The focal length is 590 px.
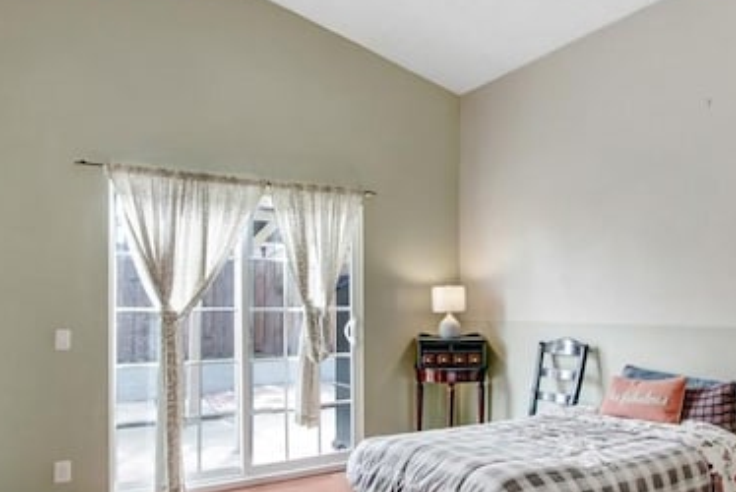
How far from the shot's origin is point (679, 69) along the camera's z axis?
3517mm

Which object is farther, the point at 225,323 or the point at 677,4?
the point at 225,323

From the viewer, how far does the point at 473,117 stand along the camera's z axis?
203 inches

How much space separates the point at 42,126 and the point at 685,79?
12.6 ft

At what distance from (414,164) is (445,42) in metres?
0.98

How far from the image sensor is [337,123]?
472cm

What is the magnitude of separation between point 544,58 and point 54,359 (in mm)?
3907

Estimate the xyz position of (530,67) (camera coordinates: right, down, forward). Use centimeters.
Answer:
(126, -135, 460)

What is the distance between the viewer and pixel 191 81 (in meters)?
4.22

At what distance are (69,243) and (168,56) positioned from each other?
1.38m

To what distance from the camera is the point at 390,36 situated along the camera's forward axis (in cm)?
464

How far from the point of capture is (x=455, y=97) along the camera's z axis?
17.4 ft

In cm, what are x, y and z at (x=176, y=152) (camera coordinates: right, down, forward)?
(-126, -60, 412)

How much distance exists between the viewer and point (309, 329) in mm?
4398

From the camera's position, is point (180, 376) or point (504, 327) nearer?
point (180, 376)

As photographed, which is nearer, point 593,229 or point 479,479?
point 479,479

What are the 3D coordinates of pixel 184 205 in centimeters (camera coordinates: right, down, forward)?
(-119, -25, 404)

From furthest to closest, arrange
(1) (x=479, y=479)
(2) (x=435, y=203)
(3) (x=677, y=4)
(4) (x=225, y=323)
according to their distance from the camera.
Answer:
(2) (x=435, y=203)
(4) (x=225, y=323)
(3) (x=677, y=4)
(1) (x=479, y=479)

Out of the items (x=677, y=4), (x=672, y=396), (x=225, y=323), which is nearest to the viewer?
(x=672, y=396)

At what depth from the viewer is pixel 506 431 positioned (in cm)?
283

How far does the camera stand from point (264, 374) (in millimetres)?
4323

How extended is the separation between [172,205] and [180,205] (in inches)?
2.0

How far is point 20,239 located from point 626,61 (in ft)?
12.8
